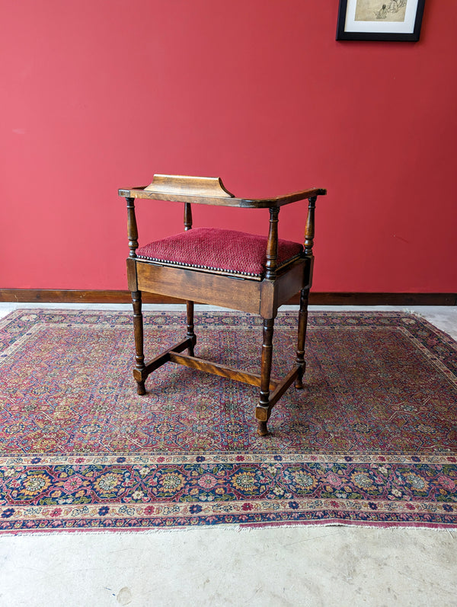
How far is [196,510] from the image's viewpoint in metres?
1.48

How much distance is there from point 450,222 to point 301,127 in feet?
4.32

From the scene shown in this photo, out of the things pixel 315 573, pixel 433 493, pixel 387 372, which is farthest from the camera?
pixel 387 372

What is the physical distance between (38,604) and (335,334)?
216 centimetres

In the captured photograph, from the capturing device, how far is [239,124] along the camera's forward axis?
118 inches

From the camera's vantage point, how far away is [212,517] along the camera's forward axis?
1.46 m

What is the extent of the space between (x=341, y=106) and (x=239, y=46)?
79 cm

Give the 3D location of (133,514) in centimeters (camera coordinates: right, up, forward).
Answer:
(-32, -71, 147)

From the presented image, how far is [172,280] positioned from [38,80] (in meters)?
2.04

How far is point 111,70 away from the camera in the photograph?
2910 millimetres

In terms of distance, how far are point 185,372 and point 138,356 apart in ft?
1.18

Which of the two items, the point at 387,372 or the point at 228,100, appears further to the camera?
the point at 228,100

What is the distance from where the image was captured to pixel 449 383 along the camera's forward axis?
7.52 feet

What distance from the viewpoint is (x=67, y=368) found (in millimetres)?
2385

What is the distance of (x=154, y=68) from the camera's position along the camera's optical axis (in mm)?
2904

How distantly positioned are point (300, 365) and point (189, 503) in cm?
93

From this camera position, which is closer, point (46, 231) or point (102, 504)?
point (102, 504)

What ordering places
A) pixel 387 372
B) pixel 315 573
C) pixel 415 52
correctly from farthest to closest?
pixel 415 52
pixel 387 372
pixel 315 573

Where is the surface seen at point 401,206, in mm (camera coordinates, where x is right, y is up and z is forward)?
(1259, 711, 3162)

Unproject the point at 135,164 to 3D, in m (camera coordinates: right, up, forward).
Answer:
(-0.66, 0.99, 3.08)

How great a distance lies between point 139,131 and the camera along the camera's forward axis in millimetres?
3016

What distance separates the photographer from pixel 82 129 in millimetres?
3018

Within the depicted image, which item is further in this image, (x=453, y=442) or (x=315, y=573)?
(x=453, y=442)
